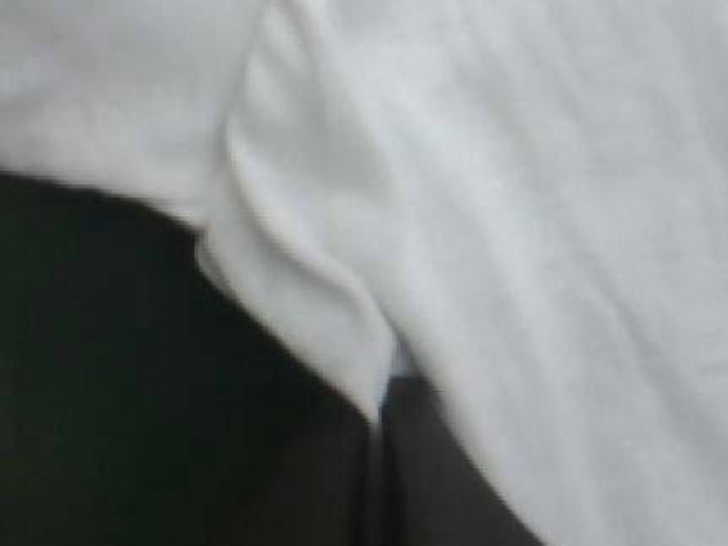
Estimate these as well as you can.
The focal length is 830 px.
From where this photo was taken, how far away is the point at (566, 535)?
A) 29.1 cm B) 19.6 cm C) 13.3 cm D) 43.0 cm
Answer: C
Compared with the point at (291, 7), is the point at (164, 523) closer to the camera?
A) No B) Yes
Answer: A
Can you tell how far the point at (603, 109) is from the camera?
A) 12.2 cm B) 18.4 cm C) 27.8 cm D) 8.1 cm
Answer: A
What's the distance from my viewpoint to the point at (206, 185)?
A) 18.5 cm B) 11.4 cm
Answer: B
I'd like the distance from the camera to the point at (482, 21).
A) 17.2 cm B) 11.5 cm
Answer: B
